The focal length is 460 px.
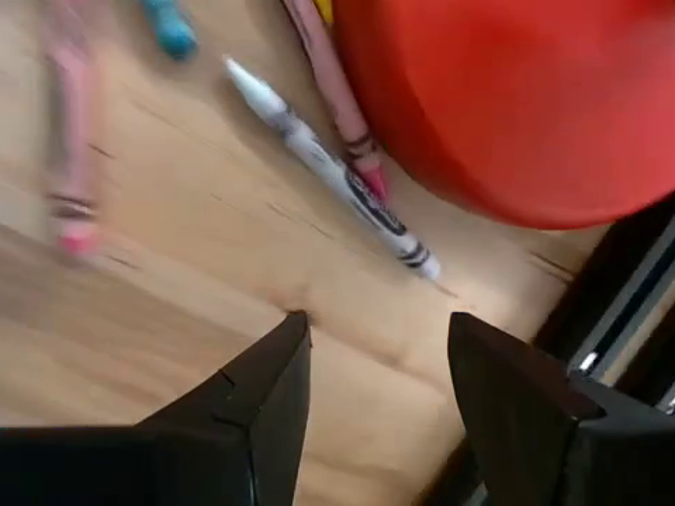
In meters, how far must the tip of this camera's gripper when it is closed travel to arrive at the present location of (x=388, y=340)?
0.061

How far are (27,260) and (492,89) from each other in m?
0.139

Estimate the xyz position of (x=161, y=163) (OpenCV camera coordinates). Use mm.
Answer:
(-51, -26, 132)

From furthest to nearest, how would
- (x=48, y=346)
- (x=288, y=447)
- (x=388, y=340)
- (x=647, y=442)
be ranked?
1. (x=388, y=340)
2. (x=48, y=346)
3. (x=288, y=447)
4. (x=647, y=442)

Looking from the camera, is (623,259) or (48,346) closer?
(48,346)

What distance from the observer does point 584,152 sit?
0.134m

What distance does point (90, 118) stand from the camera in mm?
124

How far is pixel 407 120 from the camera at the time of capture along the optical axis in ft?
0.413

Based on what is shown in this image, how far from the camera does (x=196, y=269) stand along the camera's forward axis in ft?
0.469

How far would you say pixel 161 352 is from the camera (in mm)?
148

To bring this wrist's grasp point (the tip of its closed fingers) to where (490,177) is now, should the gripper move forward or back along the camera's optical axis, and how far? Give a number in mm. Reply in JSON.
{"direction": "forward", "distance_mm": 22}

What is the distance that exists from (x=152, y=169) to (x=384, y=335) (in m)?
0.096

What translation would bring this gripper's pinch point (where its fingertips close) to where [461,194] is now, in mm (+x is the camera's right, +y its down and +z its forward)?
(26, -36, 29)

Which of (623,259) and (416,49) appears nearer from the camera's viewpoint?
(416,49)

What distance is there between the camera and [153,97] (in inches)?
4.97

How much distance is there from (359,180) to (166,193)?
0.190 feet

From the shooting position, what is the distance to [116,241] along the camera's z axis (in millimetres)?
135

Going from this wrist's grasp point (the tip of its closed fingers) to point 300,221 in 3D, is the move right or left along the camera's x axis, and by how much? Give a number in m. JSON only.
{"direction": "left", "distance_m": 0.024}

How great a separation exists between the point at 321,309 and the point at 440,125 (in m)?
0.073

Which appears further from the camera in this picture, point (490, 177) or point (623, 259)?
point (623, 259)

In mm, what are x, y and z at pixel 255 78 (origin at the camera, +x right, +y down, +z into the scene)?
(-23, -49, 128)

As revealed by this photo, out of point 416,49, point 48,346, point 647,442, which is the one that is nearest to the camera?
point 647,442

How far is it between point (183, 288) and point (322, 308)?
0.152ft

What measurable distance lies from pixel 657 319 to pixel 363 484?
0.139 metres

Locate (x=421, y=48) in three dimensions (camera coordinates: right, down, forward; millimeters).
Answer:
(21, -52, 115)

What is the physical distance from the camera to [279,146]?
13.9 cm

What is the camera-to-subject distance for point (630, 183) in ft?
0.464
